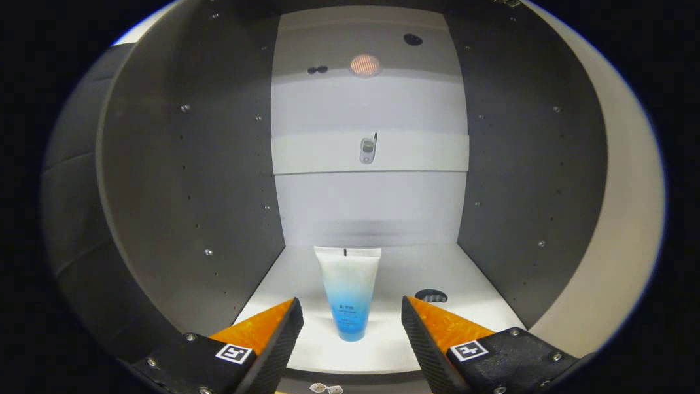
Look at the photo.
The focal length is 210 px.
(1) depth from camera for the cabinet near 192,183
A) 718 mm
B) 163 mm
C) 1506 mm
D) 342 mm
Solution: B) 163 mm
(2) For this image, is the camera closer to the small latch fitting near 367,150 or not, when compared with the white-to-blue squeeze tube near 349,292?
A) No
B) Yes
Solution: A) No
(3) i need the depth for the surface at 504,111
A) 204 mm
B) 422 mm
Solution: A) 204 mm
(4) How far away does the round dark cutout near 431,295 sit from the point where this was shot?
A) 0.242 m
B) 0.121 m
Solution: A) 0.242 m
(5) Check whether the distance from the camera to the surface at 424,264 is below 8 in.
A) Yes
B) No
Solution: B) No
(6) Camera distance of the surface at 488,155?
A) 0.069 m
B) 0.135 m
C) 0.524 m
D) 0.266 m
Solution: D) 0.266 m
